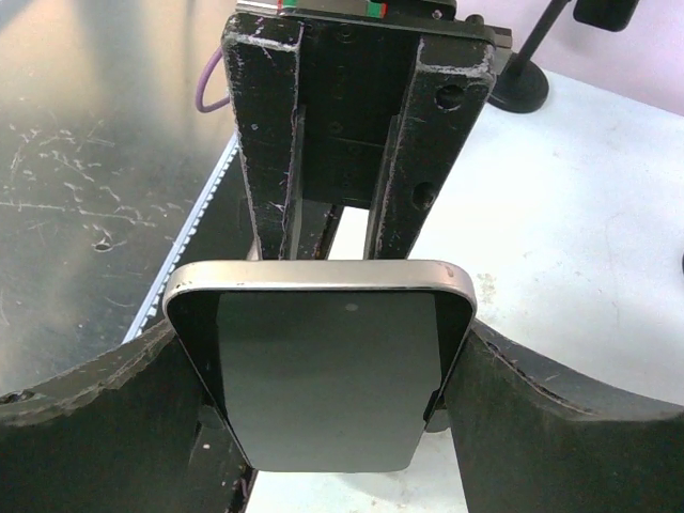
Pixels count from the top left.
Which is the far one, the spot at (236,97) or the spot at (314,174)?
the spot at (314,174)
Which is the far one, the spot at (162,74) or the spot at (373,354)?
the spot at (162,74)
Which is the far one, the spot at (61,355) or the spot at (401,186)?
the spot at (61,355)
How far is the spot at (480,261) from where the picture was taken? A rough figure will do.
49 centimetres
